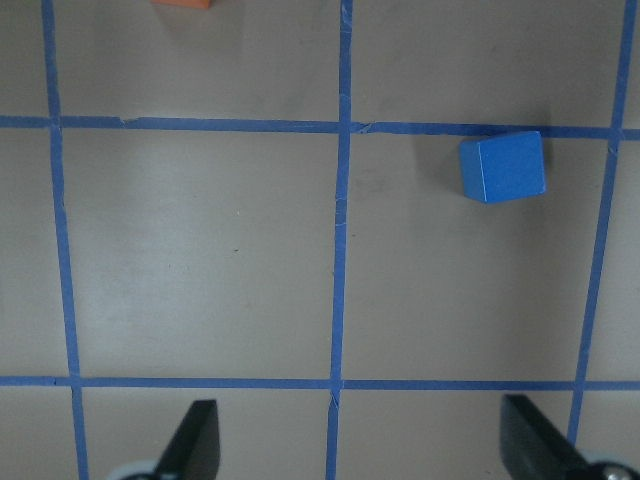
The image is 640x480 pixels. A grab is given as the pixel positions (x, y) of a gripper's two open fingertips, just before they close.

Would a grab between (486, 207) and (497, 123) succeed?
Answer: Yes

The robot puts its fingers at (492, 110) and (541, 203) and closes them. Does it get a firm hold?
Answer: Yes

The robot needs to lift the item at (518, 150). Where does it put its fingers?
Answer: [[464, 210], [530, 121]]

